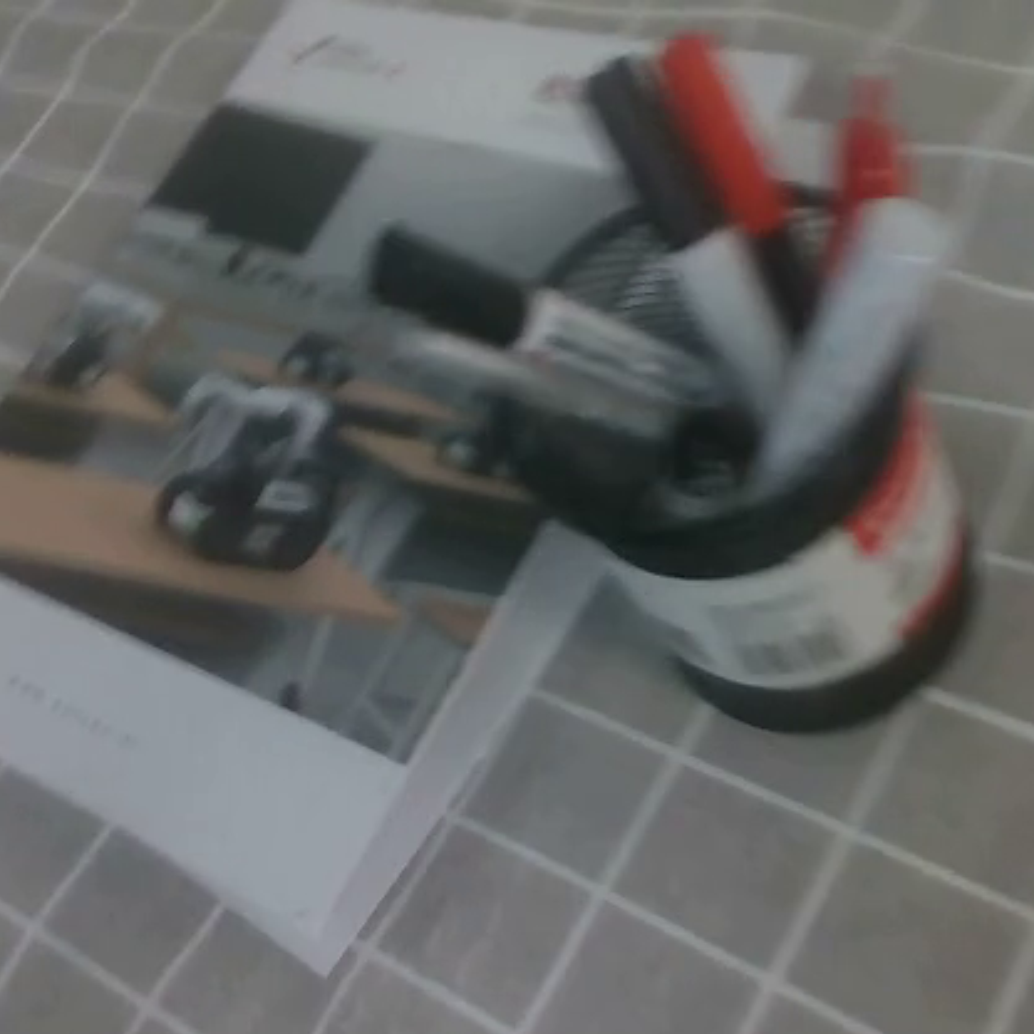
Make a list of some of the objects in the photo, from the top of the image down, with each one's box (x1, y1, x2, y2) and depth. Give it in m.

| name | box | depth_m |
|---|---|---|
| marker pen | [660, 35, 818, 340] | 0.297 |
| marker pen | [585, 57, 791, 422] | 0.314 |
| marker pen | [823, 77, 912, 273] | 0.279 |
| marker pen | [751, 198, 952, 498] | 0.263 |
| black pen cup | [546, 211, 974, 731] | 0.313 |
| marker pen | [369, 226, 722, 404] | 0.297 |

